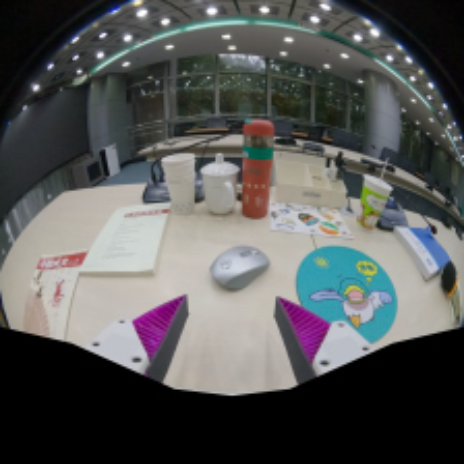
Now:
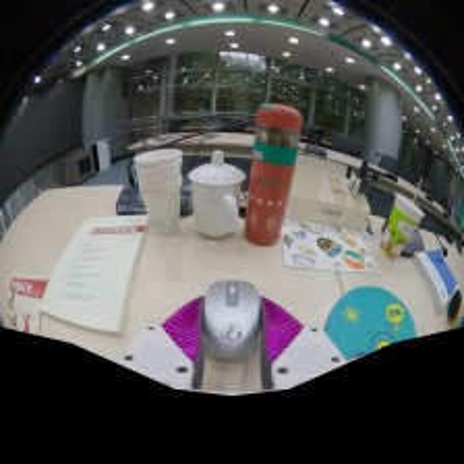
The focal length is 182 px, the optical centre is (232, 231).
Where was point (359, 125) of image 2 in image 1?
[361, 119]
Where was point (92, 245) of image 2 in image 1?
[127, 224]
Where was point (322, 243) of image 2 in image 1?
[302, 216]
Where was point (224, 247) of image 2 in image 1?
[227, 220]
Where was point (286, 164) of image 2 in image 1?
[266, 159]
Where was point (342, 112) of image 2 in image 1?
[344, 108]
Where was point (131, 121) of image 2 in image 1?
[137, 126]
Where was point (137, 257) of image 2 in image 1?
[165, 228]
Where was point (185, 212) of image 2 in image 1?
[198, 199]
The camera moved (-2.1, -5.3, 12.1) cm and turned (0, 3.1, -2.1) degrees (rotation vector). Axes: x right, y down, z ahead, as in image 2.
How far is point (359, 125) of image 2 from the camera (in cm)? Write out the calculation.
In image 1: (361, 119)
Lens distortion: too large to triangulate
Depth ~ 382.4 cm
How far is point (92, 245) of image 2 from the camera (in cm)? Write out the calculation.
In image 1: (127, 224)
Lens distortion: too large to triangulate
Depth ~ 25.7 cm
